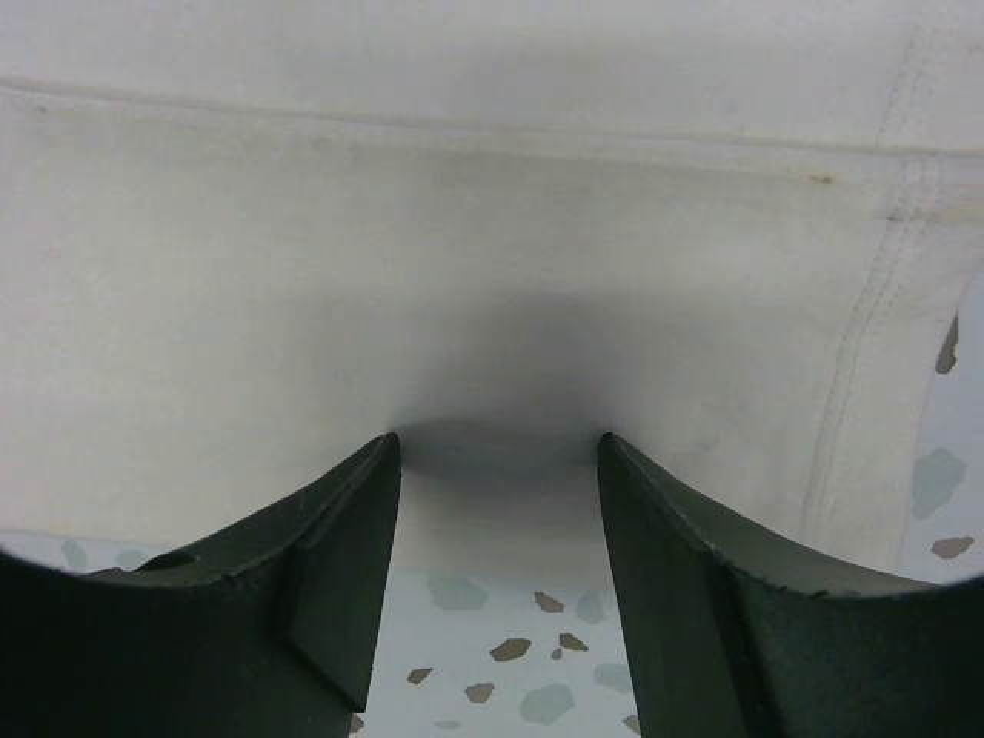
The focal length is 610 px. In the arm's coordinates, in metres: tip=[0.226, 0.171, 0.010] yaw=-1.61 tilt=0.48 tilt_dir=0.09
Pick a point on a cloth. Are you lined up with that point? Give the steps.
Cloth: pixel (500, 234)
Where the gripper would land: (499, 443)
Gap right in the picture ~ 0.000 m
Gap up in the picture ~ 0.052 m
Picture right, in the arm's axes = (cos(yaw), sin(yaw)) = (cos(-1.61), sin(-1.61)) = (-0.039, -0.999)
Picture up, in the arm's axes = (-sin(yaw), cos(yaw)) = (0.999, -0.039)
Move = gap right * picture right + gap up * picture up = 0.000 * (-0.039, -0.999) + 0.052 * (0.999, -0.039) = (0.052, -0.002) m
Goal = tip + move = (0.226, 0.171) + (0.052, -0.002) = (0.278, 0.169) m
Distance to move = sqrt(0.052**2 + (-0.002)**2) = 0.052 m
Lined up (within 0.02 m)? 0.052 >= 0.02, so no
